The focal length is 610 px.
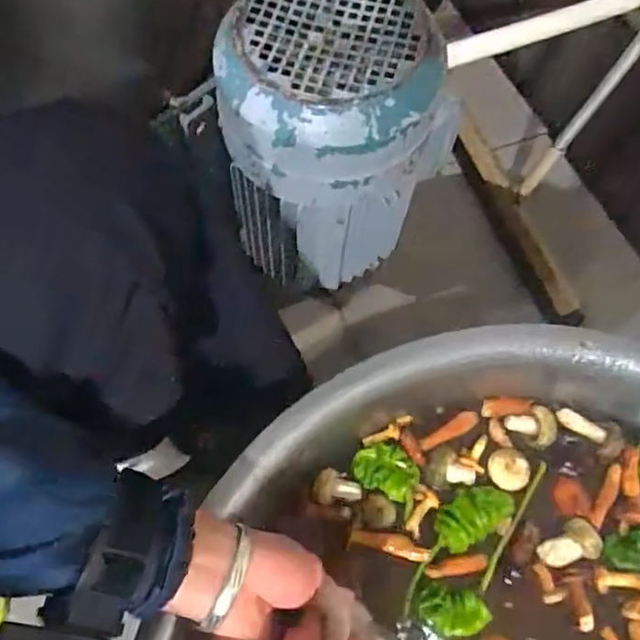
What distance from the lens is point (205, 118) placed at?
51.3 cm

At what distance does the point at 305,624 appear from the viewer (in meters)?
0.365

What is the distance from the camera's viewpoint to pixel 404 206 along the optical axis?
0.583 meters

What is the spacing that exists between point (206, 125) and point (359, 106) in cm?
16.6

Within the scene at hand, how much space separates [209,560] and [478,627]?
20.5cm

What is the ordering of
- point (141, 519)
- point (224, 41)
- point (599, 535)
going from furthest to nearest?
1. point (599, 535)
2. point (224, 41)
3. point (141, 519)

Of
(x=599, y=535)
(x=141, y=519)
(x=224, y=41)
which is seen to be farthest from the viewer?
(x=599, y=535)

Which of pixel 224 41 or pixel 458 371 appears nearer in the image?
pixel 224 41

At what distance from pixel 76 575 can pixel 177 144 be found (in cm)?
35.1

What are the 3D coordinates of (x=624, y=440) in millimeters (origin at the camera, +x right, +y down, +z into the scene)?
(241, 96, 496)

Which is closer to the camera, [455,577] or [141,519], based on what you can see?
[141,519]

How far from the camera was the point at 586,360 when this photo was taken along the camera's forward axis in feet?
1.518

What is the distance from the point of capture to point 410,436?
491 millimetres

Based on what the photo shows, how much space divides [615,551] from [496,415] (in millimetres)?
127

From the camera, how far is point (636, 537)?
46.1cm

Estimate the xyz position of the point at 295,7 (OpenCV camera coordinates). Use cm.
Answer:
(-1.8, -22.1, 43.5)

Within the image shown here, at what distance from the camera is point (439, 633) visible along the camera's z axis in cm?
42.4

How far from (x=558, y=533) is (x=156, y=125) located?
17.77 inches

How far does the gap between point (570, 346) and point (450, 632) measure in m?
0.220

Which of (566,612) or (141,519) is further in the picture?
(566,612)

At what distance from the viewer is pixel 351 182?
44.5cm

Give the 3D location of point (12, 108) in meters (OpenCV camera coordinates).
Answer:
(-0.248, -0.170, 0.487)

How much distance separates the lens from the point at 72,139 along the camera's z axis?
50.0 cm
